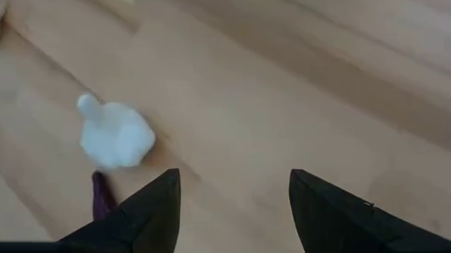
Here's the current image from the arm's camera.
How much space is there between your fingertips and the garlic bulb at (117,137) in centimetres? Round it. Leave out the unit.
15

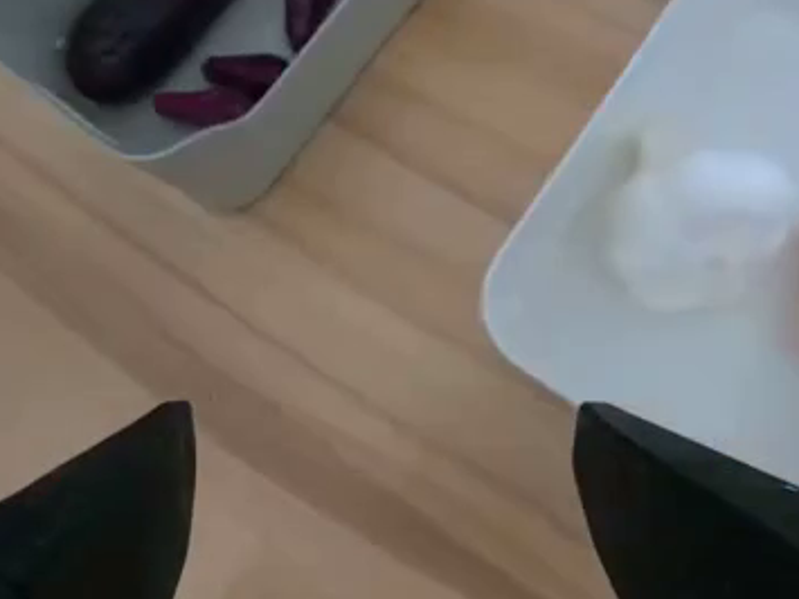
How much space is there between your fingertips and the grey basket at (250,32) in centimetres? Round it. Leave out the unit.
28

